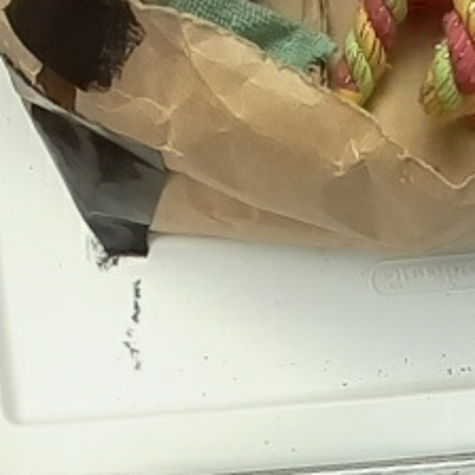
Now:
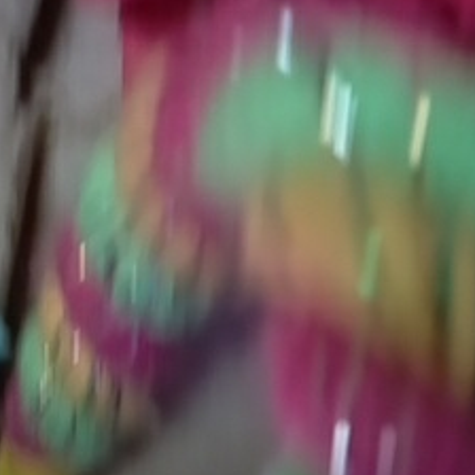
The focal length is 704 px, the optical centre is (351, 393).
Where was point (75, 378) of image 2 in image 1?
[365, 39]
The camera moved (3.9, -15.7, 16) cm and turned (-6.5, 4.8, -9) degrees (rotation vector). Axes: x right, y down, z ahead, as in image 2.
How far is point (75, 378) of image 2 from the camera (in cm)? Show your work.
Same point in image 1: (365, 39)
Lens distortion: too large to triangulate
Estimated depth: about 8.0 cm
